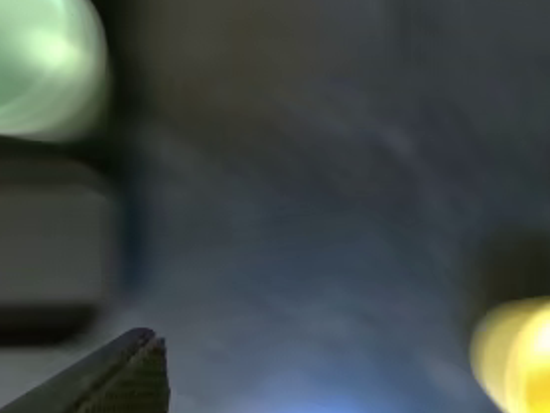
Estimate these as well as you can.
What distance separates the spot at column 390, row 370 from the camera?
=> Approx. 13.9 inches.
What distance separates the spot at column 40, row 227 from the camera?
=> Approx. 13.7 inches.
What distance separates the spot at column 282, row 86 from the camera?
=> Approx. 14.4 inches.
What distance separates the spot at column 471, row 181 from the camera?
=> Approx. 14.5 inches.
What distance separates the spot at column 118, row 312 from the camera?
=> Approx. 13.6 inches.
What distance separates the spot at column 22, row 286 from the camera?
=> Approx. 13.5 inches.
